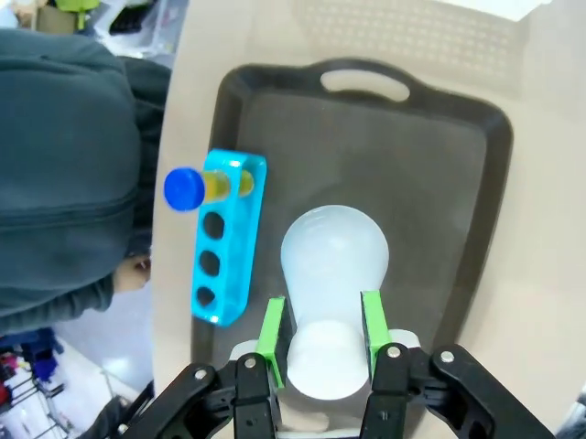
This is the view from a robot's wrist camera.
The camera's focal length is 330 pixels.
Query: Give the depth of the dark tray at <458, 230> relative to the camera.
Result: Roughly 29.2 centimeters.
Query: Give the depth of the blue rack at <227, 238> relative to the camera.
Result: Roughly 30.4 centimeters.
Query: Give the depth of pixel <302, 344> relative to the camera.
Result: Roughly 12.8 centimeters.
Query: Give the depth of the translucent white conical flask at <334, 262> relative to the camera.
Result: Roughly 19.0 centimeters.
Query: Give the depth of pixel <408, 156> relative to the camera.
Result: Roughly 29.6 centimeters.
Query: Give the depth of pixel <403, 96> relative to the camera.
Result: Roughly 28.5 centimeters.
